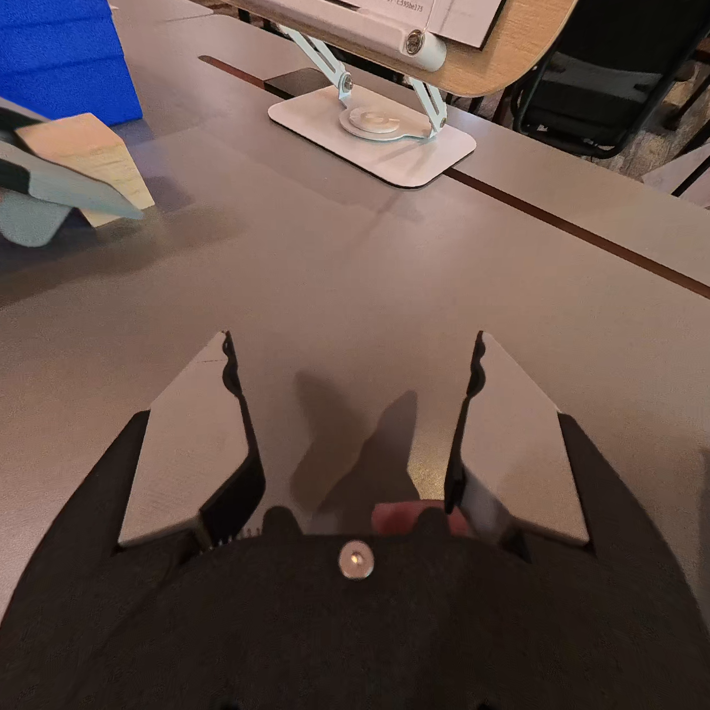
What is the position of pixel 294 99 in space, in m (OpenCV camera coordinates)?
(-0.079, -0.332, 0.387)

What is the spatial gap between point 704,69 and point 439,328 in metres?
5.756

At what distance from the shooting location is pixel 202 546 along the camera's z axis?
61mm

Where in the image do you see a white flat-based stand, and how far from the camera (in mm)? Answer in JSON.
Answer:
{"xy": [376, 145], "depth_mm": 345}

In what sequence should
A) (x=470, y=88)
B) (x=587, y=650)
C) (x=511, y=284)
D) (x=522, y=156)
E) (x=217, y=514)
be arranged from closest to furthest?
1. (x=587, y=650)
2. (x=217, y=514)
3. (x=470, y=88)
4. (x=511, y=284)
5. (x=522, y=156)

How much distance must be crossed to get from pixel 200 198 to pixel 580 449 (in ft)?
1.062

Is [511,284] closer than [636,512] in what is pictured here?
No

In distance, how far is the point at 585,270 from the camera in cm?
27.2

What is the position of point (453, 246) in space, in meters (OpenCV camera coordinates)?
(0.090, -0.099, 0.271)

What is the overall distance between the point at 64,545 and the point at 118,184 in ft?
0.902

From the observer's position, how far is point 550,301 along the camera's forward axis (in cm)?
24.7

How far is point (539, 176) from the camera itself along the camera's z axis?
0.354 metres

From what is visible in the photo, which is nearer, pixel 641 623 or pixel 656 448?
pixel 641 623

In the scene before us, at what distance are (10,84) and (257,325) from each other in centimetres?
30.3

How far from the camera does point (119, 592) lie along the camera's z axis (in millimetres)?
49

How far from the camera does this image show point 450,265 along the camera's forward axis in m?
0.258

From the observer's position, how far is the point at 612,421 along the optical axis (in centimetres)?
19.4

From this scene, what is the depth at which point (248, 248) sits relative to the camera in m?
0.244
